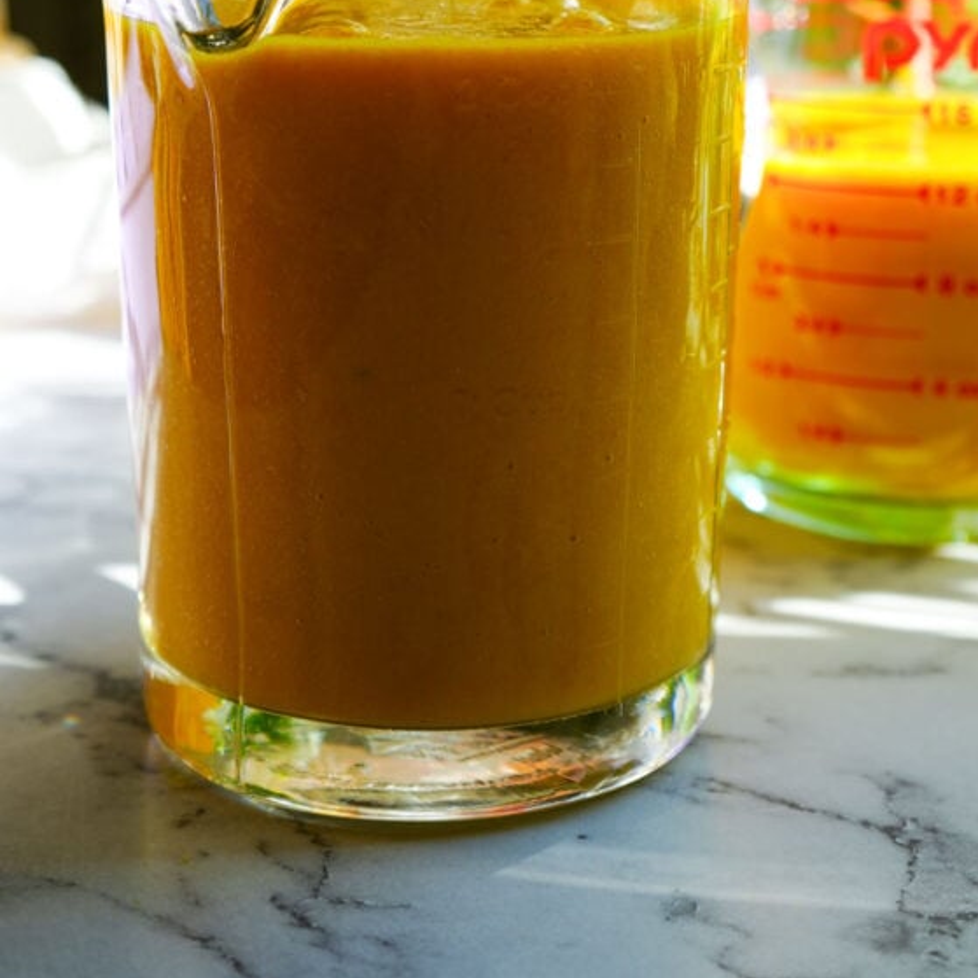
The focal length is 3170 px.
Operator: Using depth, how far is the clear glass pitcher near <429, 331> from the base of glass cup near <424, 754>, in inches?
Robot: Best guess: 2.3 inches.
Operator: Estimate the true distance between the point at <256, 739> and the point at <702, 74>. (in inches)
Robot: About 4.2 inches apart.
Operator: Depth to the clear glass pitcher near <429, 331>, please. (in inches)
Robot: The camera is 16.0 inches from the clear glass pitcher near <429, 331>.
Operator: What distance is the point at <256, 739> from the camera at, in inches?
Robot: Around 16.7 inches.
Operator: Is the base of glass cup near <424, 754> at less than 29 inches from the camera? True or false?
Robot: true
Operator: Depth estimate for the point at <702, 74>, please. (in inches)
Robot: The depth is 16.7 inches.
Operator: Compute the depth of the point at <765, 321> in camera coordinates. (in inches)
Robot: Close to 20.6 inches.
